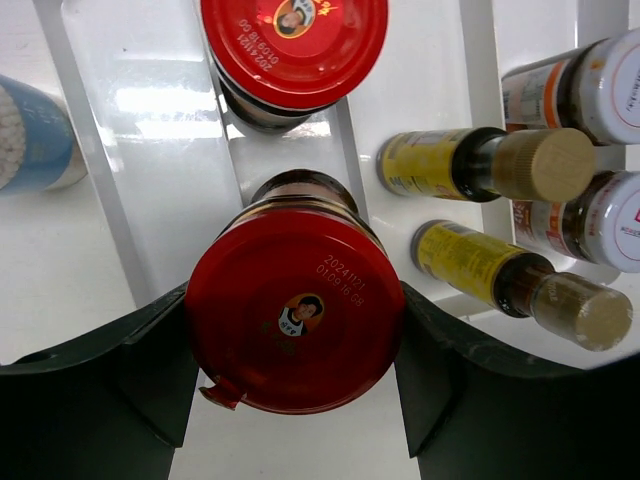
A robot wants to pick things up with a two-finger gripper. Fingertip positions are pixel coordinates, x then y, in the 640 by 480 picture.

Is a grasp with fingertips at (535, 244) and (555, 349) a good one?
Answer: Yes

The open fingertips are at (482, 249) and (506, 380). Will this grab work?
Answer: No

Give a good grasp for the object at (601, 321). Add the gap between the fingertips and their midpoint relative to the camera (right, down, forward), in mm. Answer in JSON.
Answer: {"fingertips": [[518, 340], [569, 246]], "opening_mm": 51, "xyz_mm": [112, 25, 189]}

